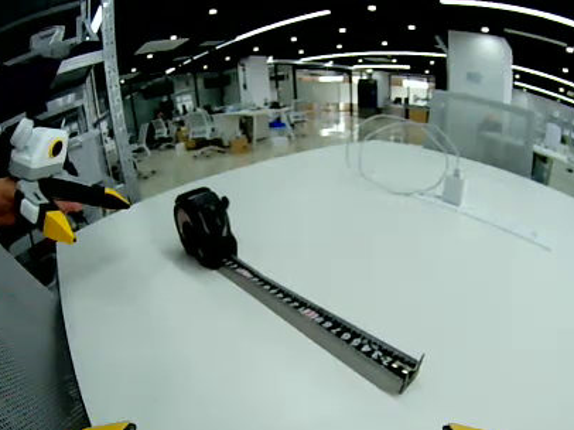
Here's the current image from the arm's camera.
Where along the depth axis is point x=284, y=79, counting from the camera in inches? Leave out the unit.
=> 229.6
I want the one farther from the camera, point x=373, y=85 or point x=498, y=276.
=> point x=373, y=85
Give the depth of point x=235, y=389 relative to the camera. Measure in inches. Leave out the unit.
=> 7.2
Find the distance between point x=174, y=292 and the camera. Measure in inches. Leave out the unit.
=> 12.0
